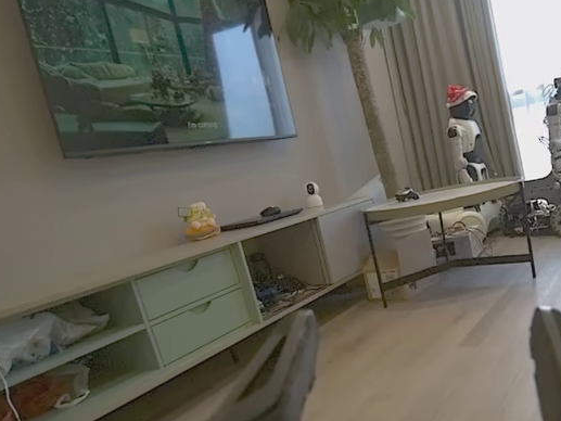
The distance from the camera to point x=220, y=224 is 250 cm.
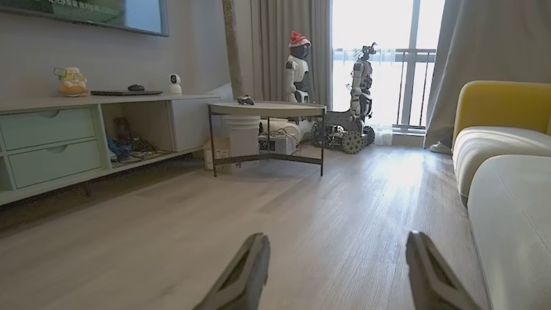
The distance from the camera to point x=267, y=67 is 369 cm.
